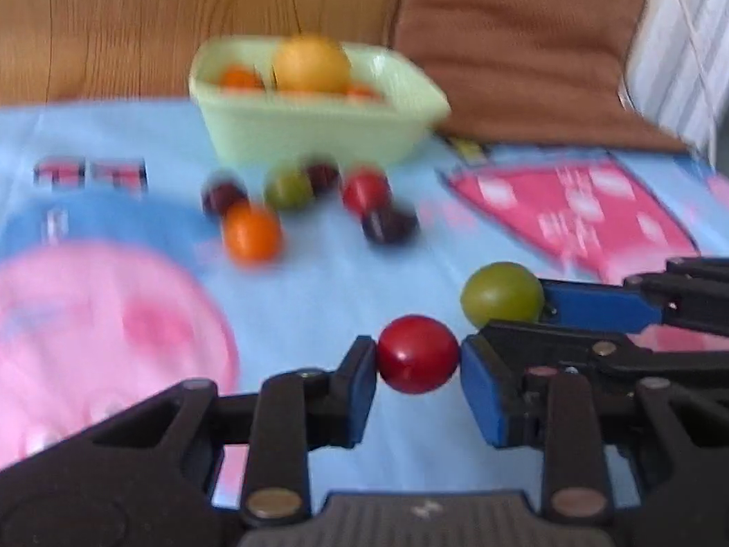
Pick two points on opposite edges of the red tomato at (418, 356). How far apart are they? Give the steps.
Real span ≈ 2.3 cm
Edge pixels: (418, 315), (418, 394)
Span in the image = 394 − 315 = 79 px
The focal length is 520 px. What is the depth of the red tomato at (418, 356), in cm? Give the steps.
Distance from the camera = focal length × real span ÷ span in the image = 520 × 2.3 ÷ 79 = 15.1 cm
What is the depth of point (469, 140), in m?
0.423
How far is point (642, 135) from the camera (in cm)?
52.6
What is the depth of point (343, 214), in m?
0.291
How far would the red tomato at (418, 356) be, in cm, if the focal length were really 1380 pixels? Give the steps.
Distance from the camera = focal length × real span ÷ span in the image = 1380 × 2.3 ÷ 79 = 40.2 cm
